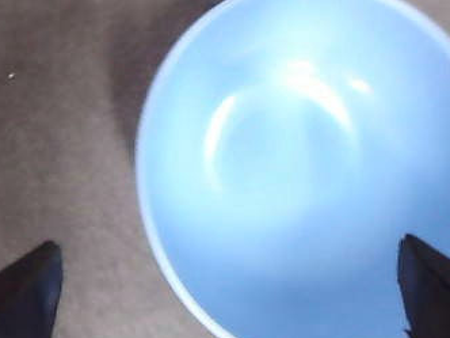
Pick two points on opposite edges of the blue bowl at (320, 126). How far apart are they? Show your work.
Real span ≈ 13.7 cm
Edges: (189, 309), (445, 36)
Span in the image = √((445 - 189)² + (309 - 36)²) = 374 px
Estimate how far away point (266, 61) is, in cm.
25.4
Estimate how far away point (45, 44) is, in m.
0.25
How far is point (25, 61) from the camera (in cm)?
25.0
